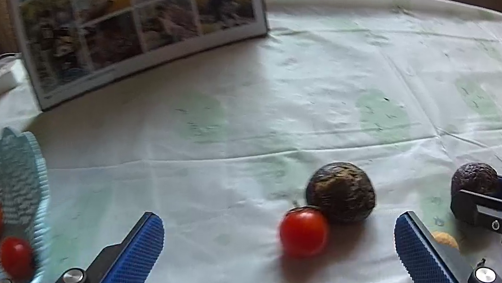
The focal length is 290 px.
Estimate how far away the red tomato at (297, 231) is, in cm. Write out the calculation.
Actual size ≈ 2.6 cm
Opposite edges: (278, 231), (327, 231)
Size in the image = 327 - 278 = 49 px
Distance = focal length × actual size / size in the image = 290 × 2.6 / 49 = 15.4 cm
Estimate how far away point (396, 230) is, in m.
0.108
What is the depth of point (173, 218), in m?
0.168
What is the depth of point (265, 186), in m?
0.185
